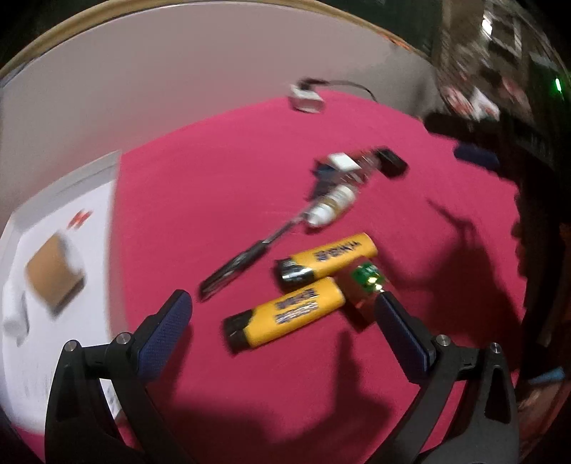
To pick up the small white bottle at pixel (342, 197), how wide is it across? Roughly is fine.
0.02 metres
